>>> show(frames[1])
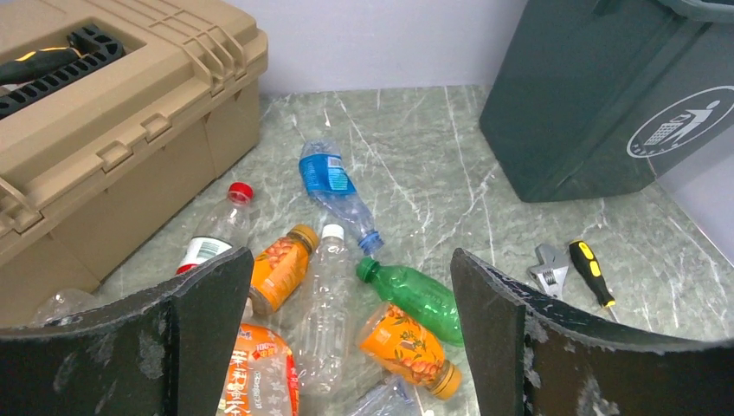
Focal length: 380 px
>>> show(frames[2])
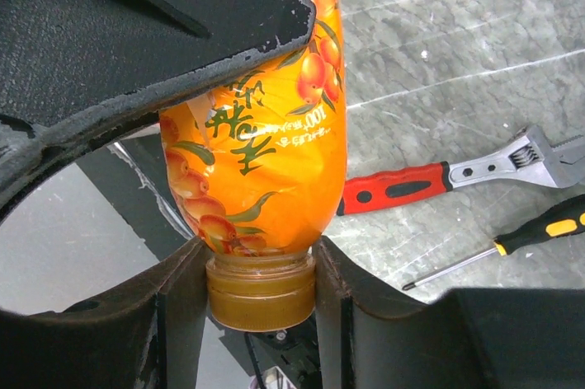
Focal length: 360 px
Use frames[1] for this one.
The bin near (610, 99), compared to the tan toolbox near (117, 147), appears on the right side in the image.
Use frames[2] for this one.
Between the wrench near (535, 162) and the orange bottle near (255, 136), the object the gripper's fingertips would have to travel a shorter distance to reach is the orange bottle.
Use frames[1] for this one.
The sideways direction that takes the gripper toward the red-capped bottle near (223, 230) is left.
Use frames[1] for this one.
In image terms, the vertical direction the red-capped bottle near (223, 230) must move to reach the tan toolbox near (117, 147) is up.
